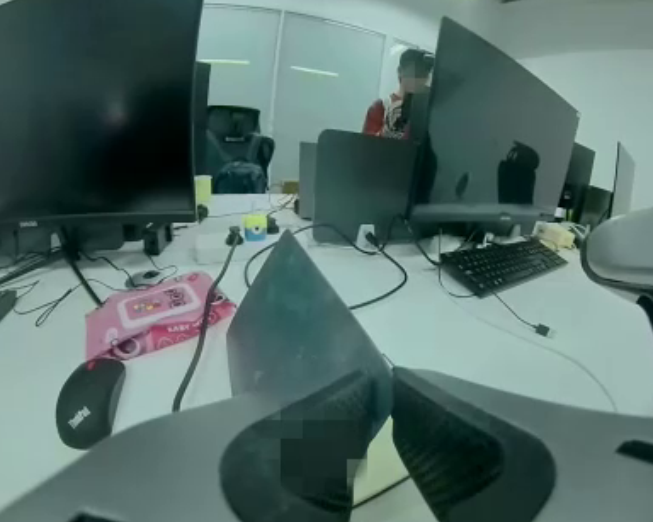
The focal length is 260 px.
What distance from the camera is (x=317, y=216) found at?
55.7 centimetres

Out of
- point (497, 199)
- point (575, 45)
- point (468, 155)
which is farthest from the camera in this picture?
point (575, 45)

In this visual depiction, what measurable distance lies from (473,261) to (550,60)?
409.2cm

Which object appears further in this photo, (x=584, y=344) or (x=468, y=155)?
(x=468, y=155)

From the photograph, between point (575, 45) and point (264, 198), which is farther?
point (575, 45)

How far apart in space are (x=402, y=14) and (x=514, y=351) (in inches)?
158.60

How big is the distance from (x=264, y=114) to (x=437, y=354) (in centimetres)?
303.8

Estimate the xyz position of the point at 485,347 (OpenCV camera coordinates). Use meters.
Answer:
(0.208, 0.121, 0.296)

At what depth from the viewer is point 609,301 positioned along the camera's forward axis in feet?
1.21

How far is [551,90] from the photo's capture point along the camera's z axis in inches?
16.98

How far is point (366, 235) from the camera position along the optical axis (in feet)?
1.89

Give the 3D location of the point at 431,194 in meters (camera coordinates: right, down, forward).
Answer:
(0.194, -0.126, 0.447)

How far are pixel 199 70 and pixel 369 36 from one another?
2938 mm

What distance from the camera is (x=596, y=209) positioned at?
88.1 cm

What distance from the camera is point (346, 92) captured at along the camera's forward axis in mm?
2741

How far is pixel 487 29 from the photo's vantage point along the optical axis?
2.68 m

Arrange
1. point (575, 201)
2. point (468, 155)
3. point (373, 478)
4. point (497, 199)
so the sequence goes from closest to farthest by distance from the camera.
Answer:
point (373, 478) < point (468, 155) < point (497, 199) < point (575, 201)

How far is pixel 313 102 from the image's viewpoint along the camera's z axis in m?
2.71

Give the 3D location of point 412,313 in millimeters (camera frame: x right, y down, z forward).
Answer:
(127, 82, 372)

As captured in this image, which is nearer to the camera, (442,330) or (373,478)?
(373,478)

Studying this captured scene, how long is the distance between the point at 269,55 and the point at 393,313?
315.9 cm

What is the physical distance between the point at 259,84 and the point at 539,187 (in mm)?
2926

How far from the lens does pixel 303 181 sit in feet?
2.38
